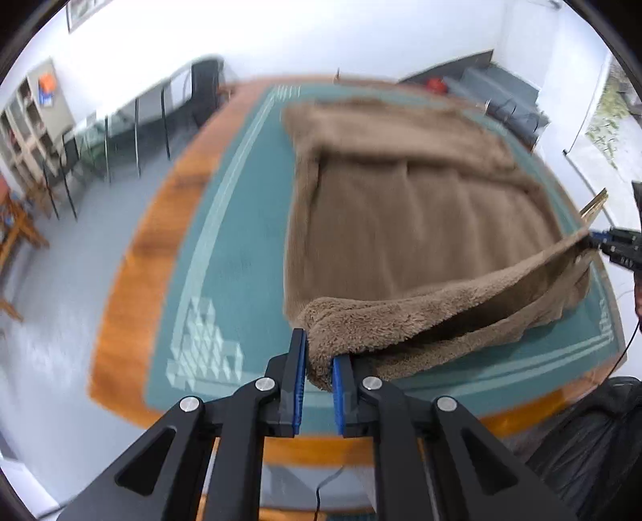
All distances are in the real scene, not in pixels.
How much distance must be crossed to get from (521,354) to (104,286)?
5.769ft

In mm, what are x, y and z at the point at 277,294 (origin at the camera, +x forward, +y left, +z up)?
(238, 38, -21)

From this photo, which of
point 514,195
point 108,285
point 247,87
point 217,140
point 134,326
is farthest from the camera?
point 108,285

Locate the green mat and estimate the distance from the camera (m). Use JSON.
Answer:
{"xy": [237, 257], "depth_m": 0.260}

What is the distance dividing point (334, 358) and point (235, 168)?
346mm

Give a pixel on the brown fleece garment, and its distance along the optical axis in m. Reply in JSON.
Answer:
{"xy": [409, 225], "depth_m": 0.268}

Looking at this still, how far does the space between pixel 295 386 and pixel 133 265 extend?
0.989ft

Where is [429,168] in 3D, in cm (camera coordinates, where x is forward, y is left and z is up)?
(32.4, -17.1, 15.8)

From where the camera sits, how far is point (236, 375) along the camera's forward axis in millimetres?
197

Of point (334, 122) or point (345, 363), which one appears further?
point (334, 122)

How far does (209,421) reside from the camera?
62 mm

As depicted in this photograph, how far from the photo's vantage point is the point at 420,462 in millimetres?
42

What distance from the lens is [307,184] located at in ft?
0.92

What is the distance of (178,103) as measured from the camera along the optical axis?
1564 millimetres

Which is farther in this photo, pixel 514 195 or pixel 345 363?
pixel 514 195

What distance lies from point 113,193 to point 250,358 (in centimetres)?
223.0

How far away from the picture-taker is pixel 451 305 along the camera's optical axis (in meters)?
0.12

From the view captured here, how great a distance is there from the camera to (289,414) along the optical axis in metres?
0.07

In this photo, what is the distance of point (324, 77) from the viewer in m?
0.62
